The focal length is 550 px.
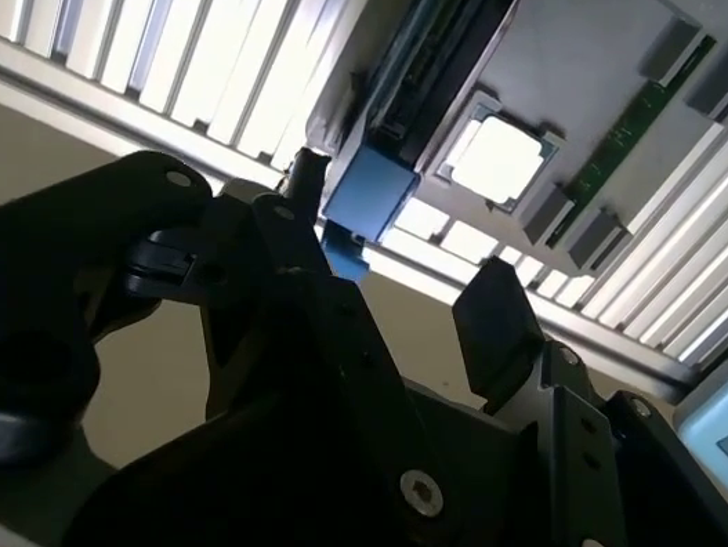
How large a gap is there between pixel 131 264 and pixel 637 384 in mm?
427

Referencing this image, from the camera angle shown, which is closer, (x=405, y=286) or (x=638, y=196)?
(x=638, y=196)

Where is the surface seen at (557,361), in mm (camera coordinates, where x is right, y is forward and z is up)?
(41, 114, -18)

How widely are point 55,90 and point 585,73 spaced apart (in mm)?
302

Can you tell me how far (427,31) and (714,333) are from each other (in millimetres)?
366

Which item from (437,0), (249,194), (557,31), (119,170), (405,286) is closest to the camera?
(119,170)

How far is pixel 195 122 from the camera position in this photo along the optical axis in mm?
328

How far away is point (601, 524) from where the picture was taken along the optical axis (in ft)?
0.24

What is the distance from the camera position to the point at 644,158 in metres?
0.31

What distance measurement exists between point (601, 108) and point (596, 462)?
0.26m

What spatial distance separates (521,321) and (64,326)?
9.6 cm

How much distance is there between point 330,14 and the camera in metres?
0.29

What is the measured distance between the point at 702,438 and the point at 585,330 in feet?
0.39

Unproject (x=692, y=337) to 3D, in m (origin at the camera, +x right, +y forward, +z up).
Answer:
(0.245, 0.400, -0.048)

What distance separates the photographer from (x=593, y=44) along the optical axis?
28.0cm

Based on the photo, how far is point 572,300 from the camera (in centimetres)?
38.8

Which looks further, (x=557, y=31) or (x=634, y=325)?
(x=634, y=325)

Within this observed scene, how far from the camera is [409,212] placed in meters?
0.36

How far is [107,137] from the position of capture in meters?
0.33

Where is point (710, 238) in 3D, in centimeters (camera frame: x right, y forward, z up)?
(23.1, 35.4, 2.3)

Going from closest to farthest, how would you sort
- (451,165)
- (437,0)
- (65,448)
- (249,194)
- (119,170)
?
(65,448), (119,170), (249,194), (437,0), (451,165)

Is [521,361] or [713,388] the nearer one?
[521,361]

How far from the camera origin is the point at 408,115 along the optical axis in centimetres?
15.7
